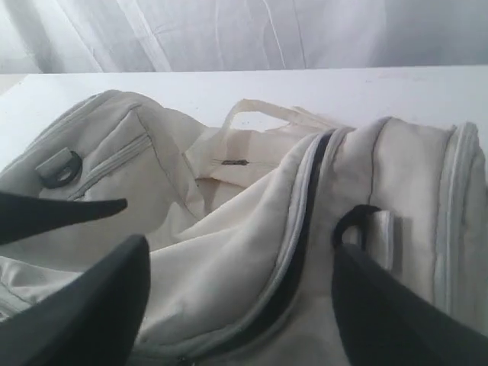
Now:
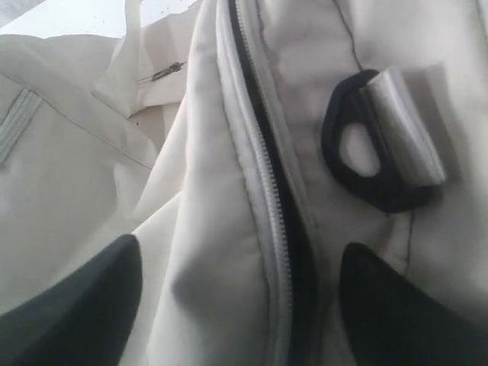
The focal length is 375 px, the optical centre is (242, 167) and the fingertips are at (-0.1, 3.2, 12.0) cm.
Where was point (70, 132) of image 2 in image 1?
[156, 171]
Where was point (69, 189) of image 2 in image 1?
[138, 206]
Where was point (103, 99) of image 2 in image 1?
[186, 161]
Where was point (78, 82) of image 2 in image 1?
[175, 143]
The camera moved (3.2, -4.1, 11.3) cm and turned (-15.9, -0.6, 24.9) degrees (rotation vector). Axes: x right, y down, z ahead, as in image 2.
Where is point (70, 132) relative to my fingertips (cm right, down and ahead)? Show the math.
Same point in image 1: (156, 171)
Lens distortion: small
With the camera's turn undone = (156, 171) rotated by (15.9, 0.6, -24.9) degrees = (145, 105)
Parallax in x = 145 - 70 = 75 px
Pixels from centre = 145 - 242 = -97 px
Depth = (focal length * move right - pixels from centre * move ahead) / parallax = (375 * 3.2 - (-97) * 11.3) / 75 = (1200 - (-1096.1)) / 75 = 2296.1 / 75 = 30.6 cm
Right of the camera = (x - centre x) * depth / focal length = (70 - 242) * 30.6 / 375 = -14.0 cm
Down from the camera = (y - centre y) * depth / focal length = (132 - 167) * 30.6 / 375 = -2.9 cm
Offset = (right, down, depth) - fingertips = (-14.0, -2.9, 30.6) - (-0.1, 3.2, 12.0) = (-13.9, -6.1, 18.6) cm
Is that point where the fingertips would close? no
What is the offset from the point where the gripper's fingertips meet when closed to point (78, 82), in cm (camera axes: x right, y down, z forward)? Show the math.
Same point in image 1: (175, 143)
Lens distortion: small
With the camera's turn undone = (175, 143) rotated by (15.9, 0.6, -24.9) degrees = (149, 69)
Parallax in x = 149 - 78 = 71 px
Pixels from centre = 149 - 242 = -93 px
Depth = (focal length * move right - pixels from centre * move ahead) / parallax = (375 * 3.2 - (-93) * 11.3) / 71 = (1200 - (-1050.9)) / 71 = 2250.9 / 71 = 31.7 cm
Right of the camera = (x - centre x) * depth / focal length = (78 - 242) * 31.7 / 375 = -13.9 cm
Down from the camera = (y - centre y) * depth / focal length = (82 - 167) * 31.7 / 375 = -7.2 cm
Offset = (right, down, depth) - fingertips = (-13.9, -7.2, 31.7) - (-0.1, 3.2, 12.0) = (-13.8, -10.4, 19.7) cm
Is that point where the fingertips would close? no
